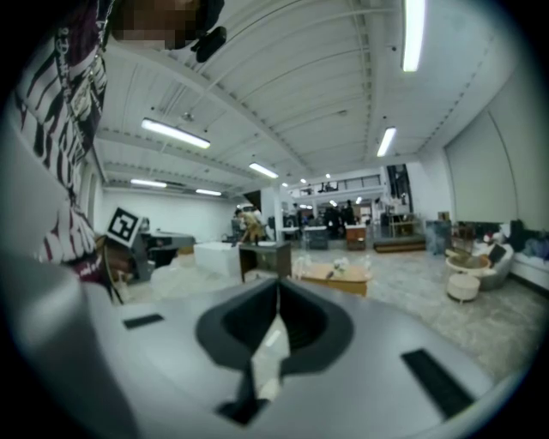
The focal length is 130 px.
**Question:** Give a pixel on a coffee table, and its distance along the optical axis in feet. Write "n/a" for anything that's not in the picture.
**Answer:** (337,276), 4.2ft

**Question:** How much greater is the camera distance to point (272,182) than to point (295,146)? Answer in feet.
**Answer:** about 8.2ft

